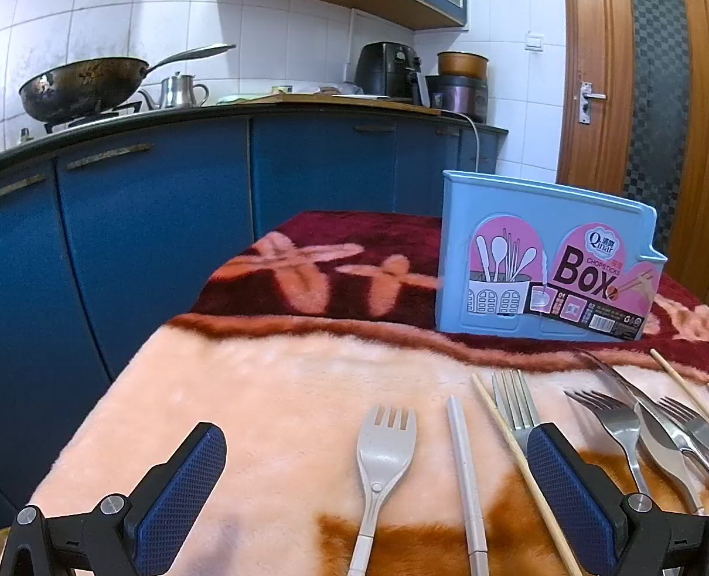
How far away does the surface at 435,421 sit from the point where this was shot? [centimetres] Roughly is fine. 17 centimetres.
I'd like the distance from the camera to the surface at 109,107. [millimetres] 598 millimetres.
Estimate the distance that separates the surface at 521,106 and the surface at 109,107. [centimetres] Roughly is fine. 153 centimetres.
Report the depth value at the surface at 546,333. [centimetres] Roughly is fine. 24 centimetres.
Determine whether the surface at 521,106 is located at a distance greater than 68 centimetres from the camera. Yep.
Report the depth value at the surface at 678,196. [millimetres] 955 millimetres.
